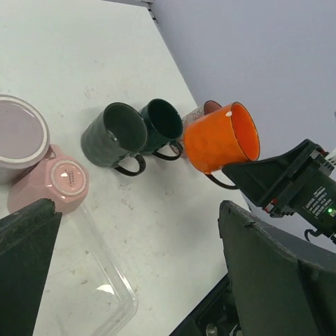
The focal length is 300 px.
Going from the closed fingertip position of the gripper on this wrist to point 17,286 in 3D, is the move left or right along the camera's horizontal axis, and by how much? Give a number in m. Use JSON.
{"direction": "left", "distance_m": 0.036}

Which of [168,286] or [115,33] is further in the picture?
[115,33]

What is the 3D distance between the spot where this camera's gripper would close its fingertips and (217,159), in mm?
295

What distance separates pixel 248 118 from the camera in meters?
0.465

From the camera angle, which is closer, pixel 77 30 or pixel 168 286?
pixel 168 286

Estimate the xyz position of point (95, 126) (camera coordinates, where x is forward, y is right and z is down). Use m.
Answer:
(0.491, -0.119, -0.068)

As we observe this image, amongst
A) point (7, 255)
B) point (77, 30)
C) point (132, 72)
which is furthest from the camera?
point (132, 72)

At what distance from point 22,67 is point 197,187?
0.434 meters

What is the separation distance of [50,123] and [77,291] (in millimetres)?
276

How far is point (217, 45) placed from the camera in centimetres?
81.8

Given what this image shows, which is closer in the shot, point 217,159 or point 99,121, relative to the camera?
point 217,159

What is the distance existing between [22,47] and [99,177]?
267 millimetres

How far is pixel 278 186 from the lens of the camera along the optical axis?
0.376 meters

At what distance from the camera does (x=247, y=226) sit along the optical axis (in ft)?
0.357

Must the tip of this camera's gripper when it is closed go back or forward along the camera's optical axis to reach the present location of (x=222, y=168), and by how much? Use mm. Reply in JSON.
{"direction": "forward", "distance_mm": 283}

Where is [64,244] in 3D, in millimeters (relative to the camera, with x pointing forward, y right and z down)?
(446, -156, 115)

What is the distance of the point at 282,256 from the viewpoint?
8.1cm

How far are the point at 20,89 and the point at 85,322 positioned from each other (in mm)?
381

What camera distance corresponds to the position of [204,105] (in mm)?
632

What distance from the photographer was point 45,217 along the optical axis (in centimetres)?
12.9

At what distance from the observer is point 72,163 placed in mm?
377

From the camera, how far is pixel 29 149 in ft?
1.218

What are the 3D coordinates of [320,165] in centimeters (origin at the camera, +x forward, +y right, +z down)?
(34.9, 16.9, -0.3)

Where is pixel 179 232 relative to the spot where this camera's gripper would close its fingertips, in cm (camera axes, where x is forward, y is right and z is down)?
(46.9, 3.8, 11.3)

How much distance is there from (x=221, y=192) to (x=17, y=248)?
27.14 inches

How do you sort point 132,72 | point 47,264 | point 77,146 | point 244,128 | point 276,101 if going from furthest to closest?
1. point 276,101
2. point 132,72
3. point 77,146
4. point 244,128
5. point 47,264

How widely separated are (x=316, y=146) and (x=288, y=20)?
1.570ft
